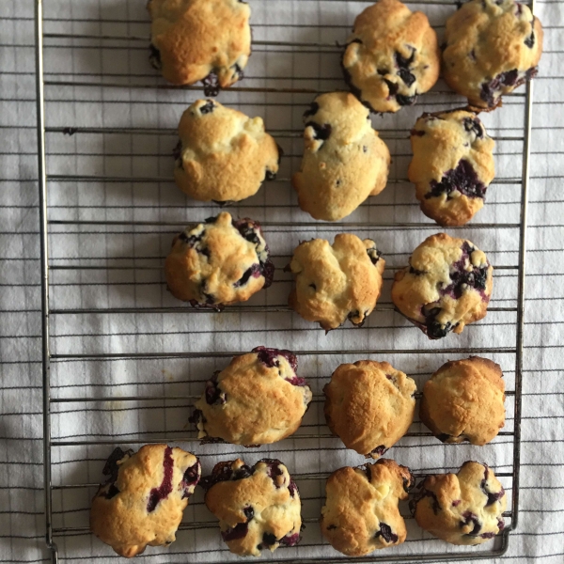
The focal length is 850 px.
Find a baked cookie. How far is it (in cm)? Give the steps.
Location: (339, 158)
Edges: (334, 220), (345, 92)
Apparent span = sqrt((345 - 334)^2 + (220 - 92)^2) = 128 px
True span ≈ 7.0 cm
Distance = focal length * true span / apparent span = 850 * 7.0 / 128 = 46.5 cm
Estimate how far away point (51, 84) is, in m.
0.46
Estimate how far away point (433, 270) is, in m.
0.47
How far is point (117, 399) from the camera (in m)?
0.48
